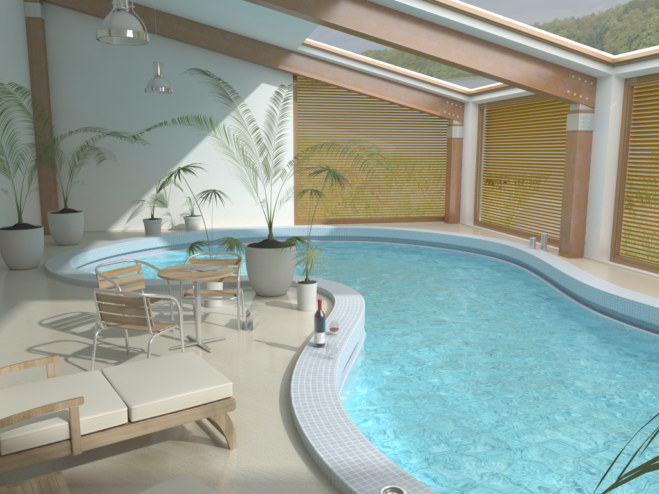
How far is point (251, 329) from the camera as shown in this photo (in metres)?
5.90

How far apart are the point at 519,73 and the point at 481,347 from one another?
16.9 ft

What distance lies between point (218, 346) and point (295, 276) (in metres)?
2.77

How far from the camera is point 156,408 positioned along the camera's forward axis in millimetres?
3221

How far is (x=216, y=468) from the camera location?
3.32m

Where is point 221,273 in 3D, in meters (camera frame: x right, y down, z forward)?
(-1.00, 0.25, 5.24)

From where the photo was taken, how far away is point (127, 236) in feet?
41.0

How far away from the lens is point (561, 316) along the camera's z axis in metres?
7.32

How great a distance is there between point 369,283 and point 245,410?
206 inches

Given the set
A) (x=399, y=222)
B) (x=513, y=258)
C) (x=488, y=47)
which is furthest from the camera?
(x=399, y=222)

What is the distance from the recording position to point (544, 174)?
1190cm

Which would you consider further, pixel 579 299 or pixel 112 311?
pixel 579 299

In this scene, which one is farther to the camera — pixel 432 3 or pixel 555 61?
pixel 555 61

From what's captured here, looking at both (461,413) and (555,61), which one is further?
(555,61)

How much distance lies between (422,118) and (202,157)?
5789 mm

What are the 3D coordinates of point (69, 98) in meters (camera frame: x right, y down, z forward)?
(-5.76, -3.31, 12.66)

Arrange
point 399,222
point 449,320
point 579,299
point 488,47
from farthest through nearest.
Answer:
point 399,222 → point 488,47 → point 579,299 → point 449,320

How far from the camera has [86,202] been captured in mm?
13086

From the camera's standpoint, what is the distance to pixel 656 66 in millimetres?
8294

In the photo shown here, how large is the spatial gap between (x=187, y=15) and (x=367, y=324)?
8.69 m

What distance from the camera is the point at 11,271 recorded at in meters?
8.78

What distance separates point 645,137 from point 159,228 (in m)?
9.54

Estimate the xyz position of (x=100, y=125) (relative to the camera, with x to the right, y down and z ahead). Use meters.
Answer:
(-5.18, -2.74, 12.89)
